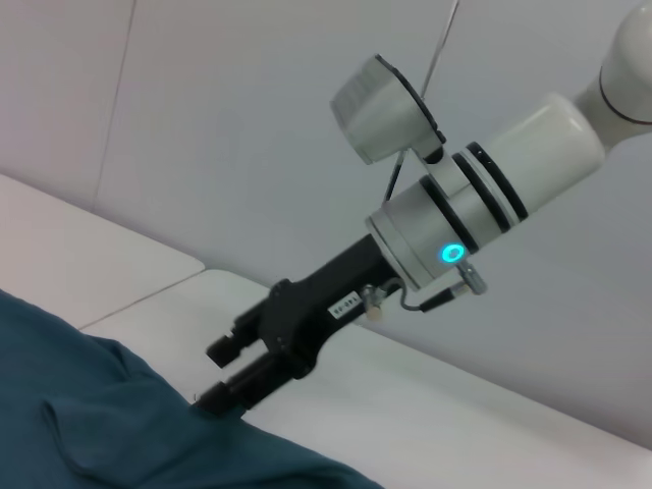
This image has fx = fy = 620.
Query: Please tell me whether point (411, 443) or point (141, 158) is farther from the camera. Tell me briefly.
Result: Farther: point (141, 158)
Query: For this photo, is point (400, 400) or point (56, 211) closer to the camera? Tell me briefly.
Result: Point (400, 400), by the look of it.
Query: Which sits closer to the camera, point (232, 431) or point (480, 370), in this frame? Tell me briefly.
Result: It's point (232, 431).
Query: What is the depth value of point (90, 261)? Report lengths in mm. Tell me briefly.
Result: 722 millimeters or so.
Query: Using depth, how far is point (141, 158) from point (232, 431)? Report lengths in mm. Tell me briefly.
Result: Best guess: 478 millimeters.
